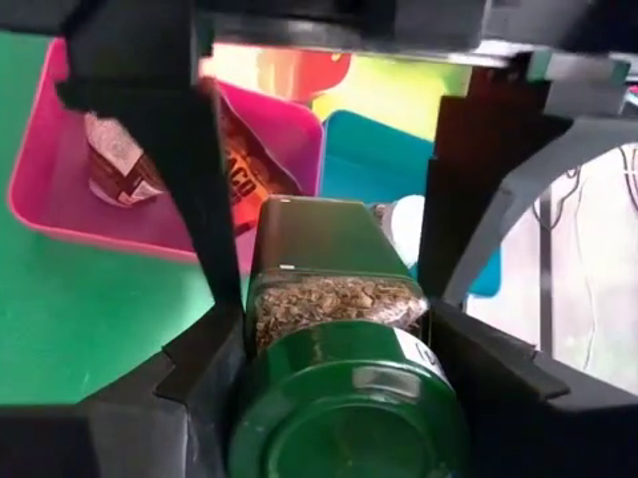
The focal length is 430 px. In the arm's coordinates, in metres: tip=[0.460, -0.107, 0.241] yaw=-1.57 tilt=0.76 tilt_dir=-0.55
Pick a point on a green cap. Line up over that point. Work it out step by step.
Green cap: pixel (342, 412)
Where the gripper would land: (337, 315)
Error right in the image ~ -0.017 m
Error up in the image ~ -0.020 m
Image right, in the arm's axes = (cos(yaw), sin(yaw)) = (cos(-1.57), sin(-1.57)) = (0.001, -1.000)
Image up, in the arm's axes = (-sin(yaw), cos(yaw)) = (1.000, 0.001)
Move = error right * image right + error up * image up = -0.017 * (0.001, -1.000) + (-0.020) * (1.000, 0.001) = (-0.020, 0.017) m
Target = tip + move = (0.460, -0.107) + (-0.020, 0.017) = (0.440, -0.090) m
Distance to move = sqrt((-0.020)**2 + 0.017**2) = 0.026 m
Lined up before moving (within 0.02 m)? 0.026 >= 0.02, so no
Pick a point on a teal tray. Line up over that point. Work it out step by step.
Teal tray: pixel (368, 148)
Where the gripper would land: (337, 315)
Error right in the image ~ 0.151 m
Error up in the image ~ 0.170 m
Image right, in the arm's axes = (cos(yaw), sin(yaw)) = (cos(-1.57), sin(-1.57)) = (0.001, -1.000)
Image up, in the arm's axes = (-sin(yaw), cos(yaw)) = (1.000, 0.001)
Move = error right * image right + error up * image up = 0.151 * (0.001, -1.000) + 0.170 * (1.000, 0.001) = (0.170, -0.151) m
Target = tip + move = (0.460, -0.107) + (0.170, -0.151) = (0.630, -0.258) m
Distance to move = sqrt(0.170**2 + (-0.151)**2) = 0.227 m
Lined up before moving (within 0.02 m)? 0.227 >= 0.02, so no
